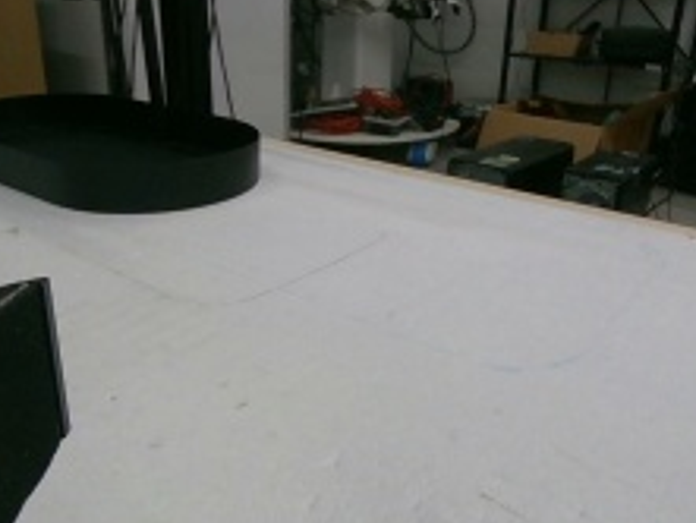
excess range of point x=401, y=58 relative to point x=574, y=370	329 centimeters
Euclidean distance point x=64, y=55 to point x=92, y=74	16 centimeters
range to point x=92, y=74	220 centimeters
point x=341, y=1 camera depth	290 centimeters
less depth (point x=281, y=92 vs point x=64, y=55)	Point x=64, y=55
estimated depth of point x=477, y=351	27 centimeters
point x=341, y=1 / point x=401, y=58 distance	71 centimeters
